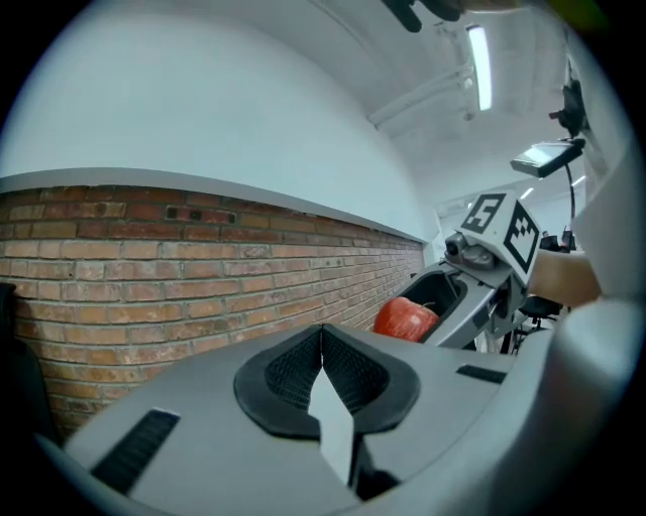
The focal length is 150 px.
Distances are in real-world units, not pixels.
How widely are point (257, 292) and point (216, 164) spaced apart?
42.4 cm

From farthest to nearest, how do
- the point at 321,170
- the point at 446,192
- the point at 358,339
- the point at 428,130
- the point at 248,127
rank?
the point at 446,192 → the point at 428,130 → the point at 321,170 → the point at 248,127 → the point at 358,339

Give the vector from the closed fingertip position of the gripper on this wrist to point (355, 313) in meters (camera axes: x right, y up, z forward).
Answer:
(0.203, -0.302, 0.771)

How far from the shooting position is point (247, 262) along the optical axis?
0.503m

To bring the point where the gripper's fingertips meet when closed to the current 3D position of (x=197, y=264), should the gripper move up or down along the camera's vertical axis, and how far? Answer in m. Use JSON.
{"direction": "up", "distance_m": 0.026}

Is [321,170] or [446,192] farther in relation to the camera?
[446,192]

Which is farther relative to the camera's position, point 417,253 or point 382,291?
point 417,253

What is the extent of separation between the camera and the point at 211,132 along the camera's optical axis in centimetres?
31.3

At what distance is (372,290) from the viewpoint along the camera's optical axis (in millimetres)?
1062

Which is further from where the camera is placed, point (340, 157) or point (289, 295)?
point (340, 157)

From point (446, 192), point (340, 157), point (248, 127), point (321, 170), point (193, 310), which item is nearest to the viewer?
point (193, 310)

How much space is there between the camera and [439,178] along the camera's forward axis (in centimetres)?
250.0

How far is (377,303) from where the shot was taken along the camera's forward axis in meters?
1.081

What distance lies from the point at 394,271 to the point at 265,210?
129.9 cm

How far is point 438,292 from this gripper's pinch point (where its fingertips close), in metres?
0.160

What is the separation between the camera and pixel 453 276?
146mm

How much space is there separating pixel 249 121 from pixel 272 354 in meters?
0.660

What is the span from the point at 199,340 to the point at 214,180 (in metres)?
0.464

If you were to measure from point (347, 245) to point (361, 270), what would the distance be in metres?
0.210

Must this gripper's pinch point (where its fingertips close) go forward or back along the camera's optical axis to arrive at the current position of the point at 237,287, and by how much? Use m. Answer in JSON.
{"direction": "forward", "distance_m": 0.356}

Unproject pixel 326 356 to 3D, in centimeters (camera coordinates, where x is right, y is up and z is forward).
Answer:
(0.4, -7.1, 9.6)

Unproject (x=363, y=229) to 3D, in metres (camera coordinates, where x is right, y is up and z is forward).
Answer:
(0.315, 0.195, 1.088)

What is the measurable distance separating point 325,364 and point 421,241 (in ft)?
9.557

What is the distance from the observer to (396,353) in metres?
0.064

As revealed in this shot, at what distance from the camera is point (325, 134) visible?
2.324 feet

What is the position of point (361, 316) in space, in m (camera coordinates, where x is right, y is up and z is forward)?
(0.261, -0.394, 0.920)

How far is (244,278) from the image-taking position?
0.487 metres
